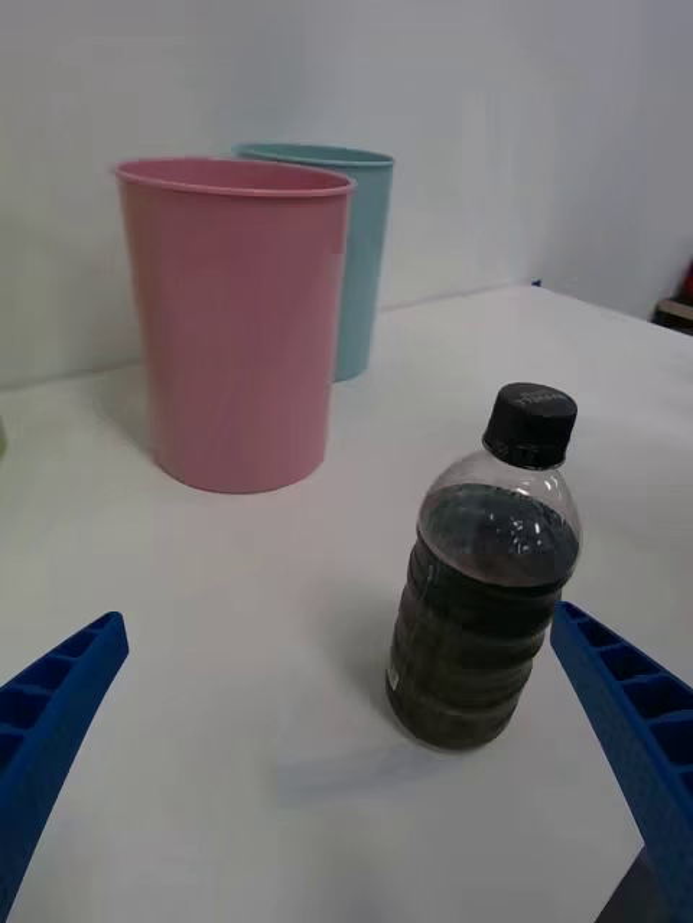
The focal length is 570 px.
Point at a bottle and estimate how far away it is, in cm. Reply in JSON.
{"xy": [487, 579], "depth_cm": 22.1}
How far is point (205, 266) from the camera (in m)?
0.353
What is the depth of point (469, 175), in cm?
83.1
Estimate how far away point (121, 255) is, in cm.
58.2
